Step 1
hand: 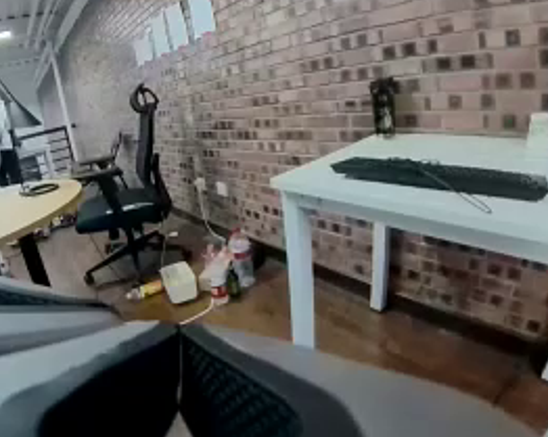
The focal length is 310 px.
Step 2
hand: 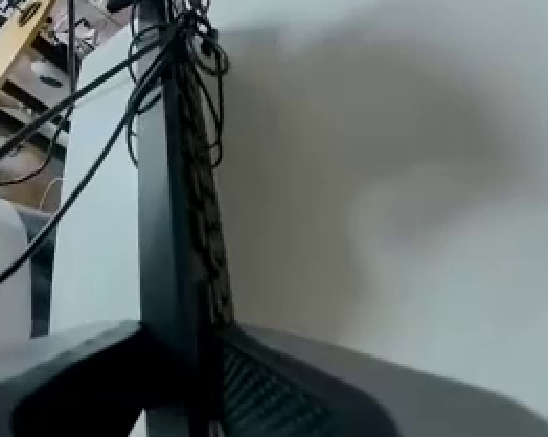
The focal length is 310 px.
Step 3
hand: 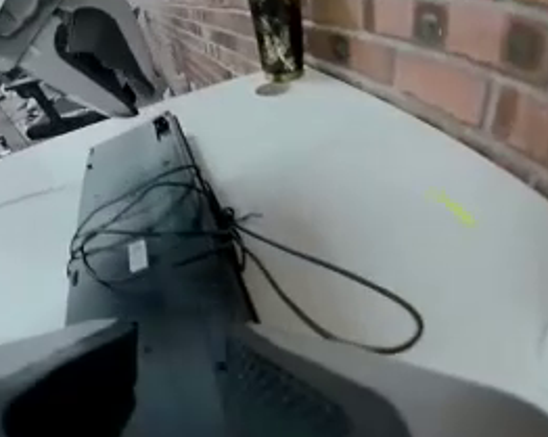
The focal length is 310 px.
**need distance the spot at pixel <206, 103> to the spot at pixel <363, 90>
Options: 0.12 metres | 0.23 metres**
0.23 metres

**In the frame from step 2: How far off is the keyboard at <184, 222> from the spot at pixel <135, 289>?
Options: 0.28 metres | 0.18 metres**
0.18 metres

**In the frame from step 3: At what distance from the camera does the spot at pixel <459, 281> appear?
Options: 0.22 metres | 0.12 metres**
0.22 metres

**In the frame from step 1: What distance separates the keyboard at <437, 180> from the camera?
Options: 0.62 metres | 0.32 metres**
0.62 metres

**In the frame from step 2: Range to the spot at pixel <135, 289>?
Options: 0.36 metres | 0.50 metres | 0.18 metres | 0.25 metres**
0.25 metres

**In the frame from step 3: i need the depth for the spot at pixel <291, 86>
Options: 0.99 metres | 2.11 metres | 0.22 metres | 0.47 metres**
0.47 metres

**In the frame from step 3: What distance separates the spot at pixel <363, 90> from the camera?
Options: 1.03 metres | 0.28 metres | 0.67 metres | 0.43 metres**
0.43 metres

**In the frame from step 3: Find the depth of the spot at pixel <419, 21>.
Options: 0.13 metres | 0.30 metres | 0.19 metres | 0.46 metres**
0.30 metres

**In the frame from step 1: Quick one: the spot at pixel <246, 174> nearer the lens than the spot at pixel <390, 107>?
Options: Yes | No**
No

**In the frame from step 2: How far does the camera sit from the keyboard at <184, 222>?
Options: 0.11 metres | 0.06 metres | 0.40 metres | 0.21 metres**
0.11 metres

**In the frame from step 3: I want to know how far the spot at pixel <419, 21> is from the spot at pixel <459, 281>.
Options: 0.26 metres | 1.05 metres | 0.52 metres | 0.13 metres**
0.26 metres

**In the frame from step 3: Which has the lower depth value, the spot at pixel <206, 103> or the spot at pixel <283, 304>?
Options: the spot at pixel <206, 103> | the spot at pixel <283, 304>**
the spot at pixel <283, 304>

